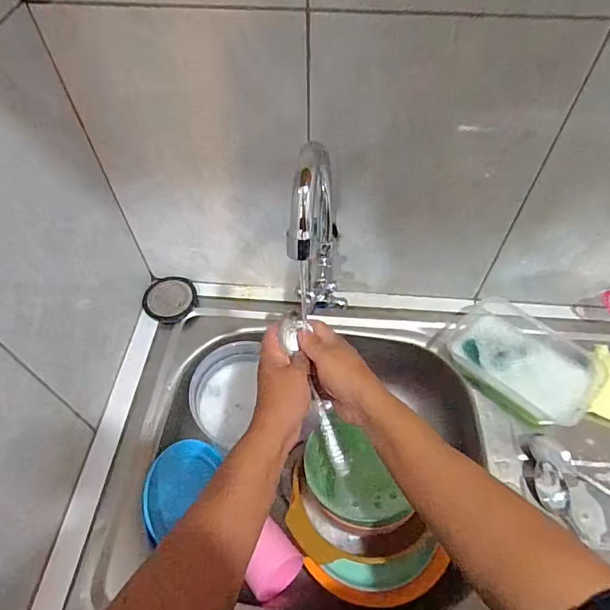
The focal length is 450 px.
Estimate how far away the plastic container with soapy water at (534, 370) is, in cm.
59.4
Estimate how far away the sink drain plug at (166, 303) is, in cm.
68.3
